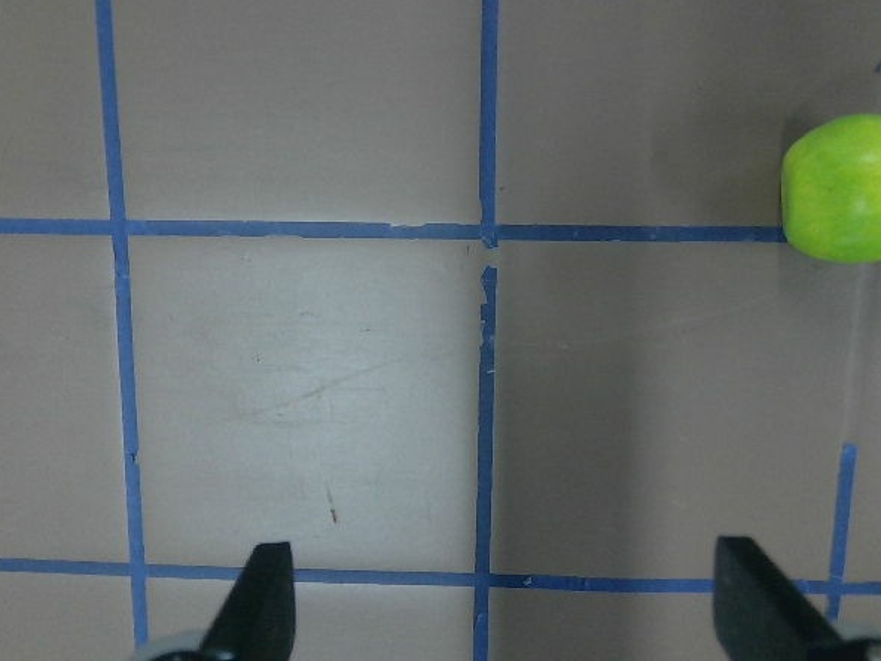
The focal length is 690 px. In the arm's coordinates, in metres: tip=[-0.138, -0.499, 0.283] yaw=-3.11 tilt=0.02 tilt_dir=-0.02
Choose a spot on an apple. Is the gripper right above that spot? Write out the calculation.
Apple: at (850, 170)
Going straight down, the gripper lands at: (479, 343)
Offset right in the image ≈ 0.198 m
Offset up in the image ≈ 0.103 m
Image right, in the arm's axes = (cos(yaw), sin(yaw)) = (cos(-3.11), sin(-3.11)) = (-1.000, -0.032)
Image up, in the arm's axes = (-sin(yaw), cos(yaw)) = (0.032, -1.000)
Move = offset right × image right + offset up × image up = 0.198 × (-1.000, -0.032) + 0.103 × (0.032, -1.000) = (-0.195, -0.109) m
Target = tip + move = (-0.138, -0.499) + (-0.195, -0.109) = (-0.333, -0.608) m
Distance to move = √((-0.195)² + (-0.109)²) = 0.223 m
Lined up (within 0.02 m)? 0.223 ≥ 0.02, so no
